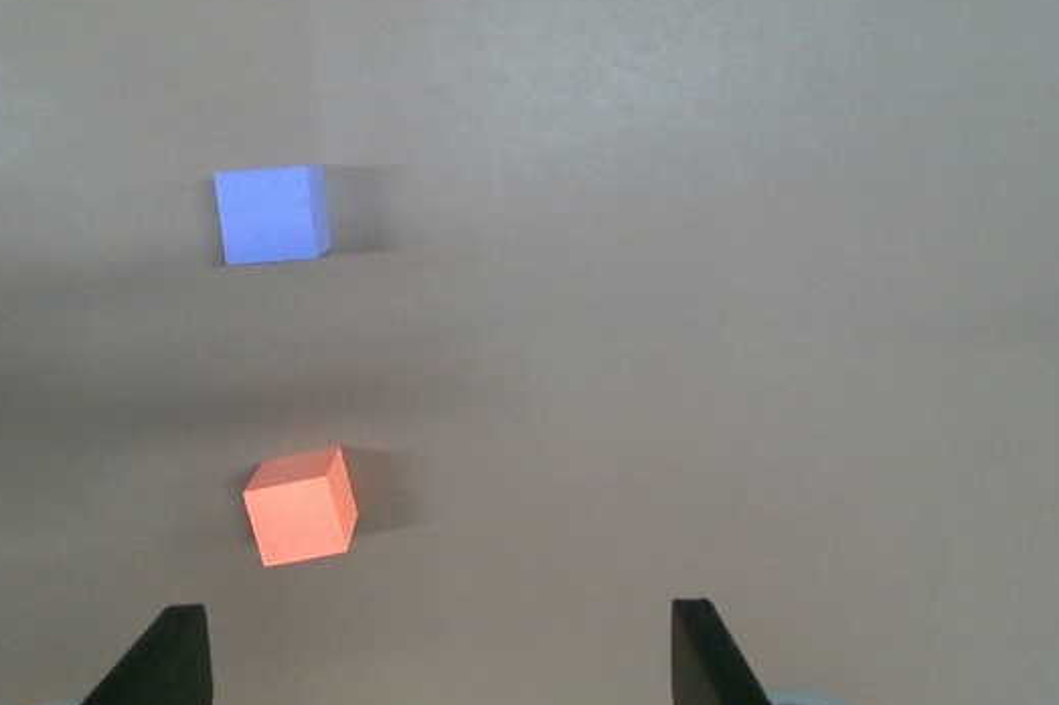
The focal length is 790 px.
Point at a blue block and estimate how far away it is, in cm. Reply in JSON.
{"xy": [274, 215], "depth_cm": 50.4}
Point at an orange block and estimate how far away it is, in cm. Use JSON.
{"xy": [300, 507], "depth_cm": 55.6}
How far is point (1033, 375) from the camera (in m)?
0.618
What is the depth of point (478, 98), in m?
0.552
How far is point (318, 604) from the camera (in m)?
0.640
